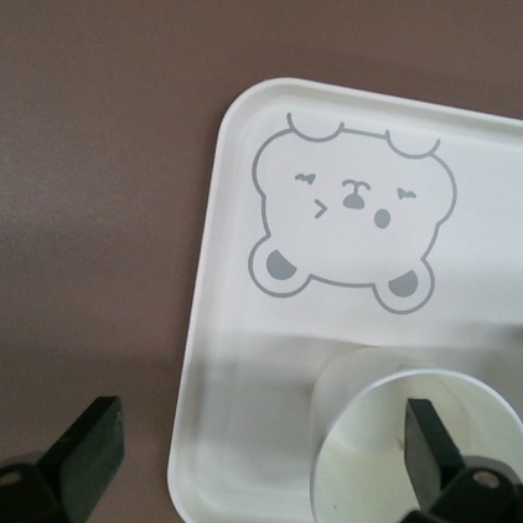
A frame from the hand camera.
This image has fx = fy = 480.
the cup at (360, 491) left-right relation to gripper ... right
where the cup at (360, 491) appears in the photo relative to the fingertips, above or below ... below
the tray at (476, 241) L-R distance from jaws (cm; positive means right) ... +10.3
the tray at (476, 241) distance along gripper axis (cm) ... 8.6
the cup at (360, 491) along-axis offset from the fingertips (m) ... 0.055
